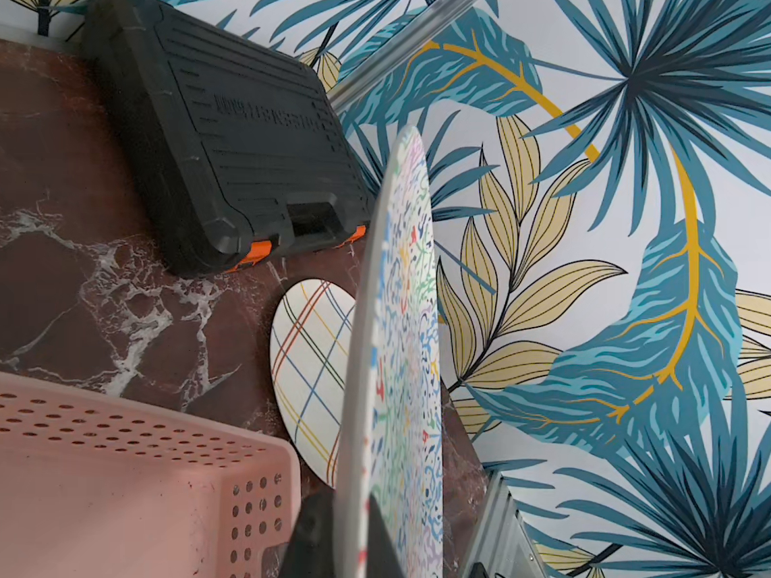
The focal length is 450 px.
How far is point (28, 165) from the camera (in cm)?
37.6
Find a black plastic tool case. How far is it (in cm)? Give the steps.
Pixel: (223, 119)
Edge pixels: (182, 12), (278, 253)
Apparent span = √((278 - 182)² + (253 - 12)²) = 259 px
True span ≈ 27.3 cm
Distance = focal length × true span / apparent span = 450 × 27.3 / 259 = 47.4 cm
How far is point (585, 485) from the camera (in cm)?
77.3
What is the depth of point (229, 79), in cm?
52.4
